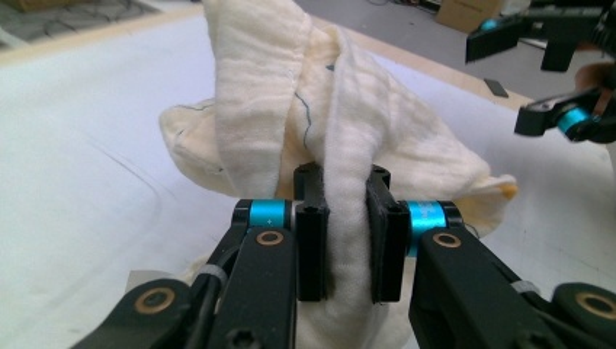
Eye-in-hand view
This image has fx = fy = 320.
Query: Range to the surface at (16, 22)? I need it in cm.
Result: 161.9 centimetres
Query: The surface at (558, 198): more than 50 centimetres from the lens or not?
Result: no
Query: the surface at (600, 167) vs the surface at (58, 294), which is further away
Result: the surface at (600, 167)
